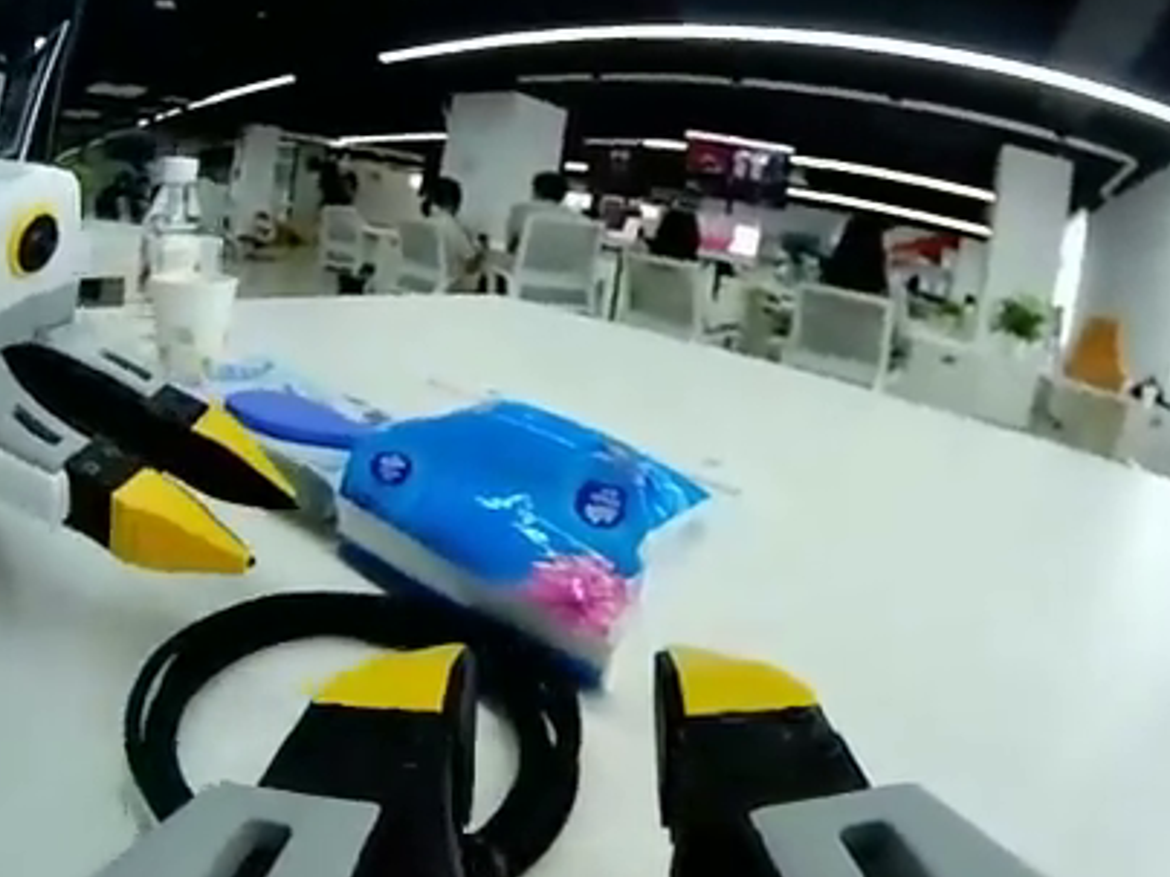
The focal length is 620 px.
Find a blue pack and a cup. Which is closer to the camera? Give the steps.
Blue pack: pixel (508, 507), depth ≈ 22.3 cm
Cup: pixel (192, 305), depth ≈ 41.1 cm
Comparison: 22.3 < 41.1
Answer: blue pack
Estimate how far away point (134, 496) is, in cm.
16.3
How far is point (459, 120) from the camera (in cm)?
480.3
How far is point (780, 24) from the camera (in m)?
3.51
